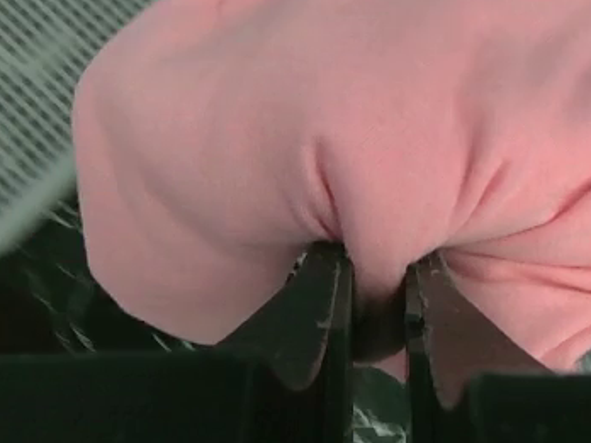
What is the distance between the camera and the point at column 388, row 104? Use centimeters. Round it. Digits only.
12
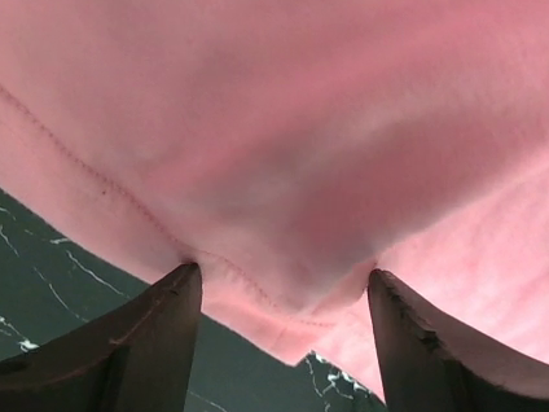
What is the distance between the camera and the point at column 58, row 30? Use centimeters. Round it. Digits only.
11
